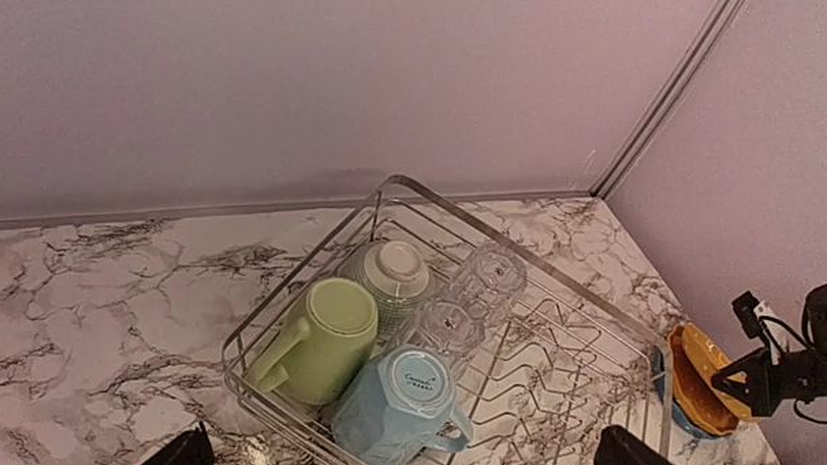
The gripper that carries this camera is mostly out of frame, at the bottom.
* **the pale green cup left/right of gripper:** left
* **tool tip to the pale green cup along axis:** 20 cm
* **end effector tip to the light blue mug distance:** 22 cm
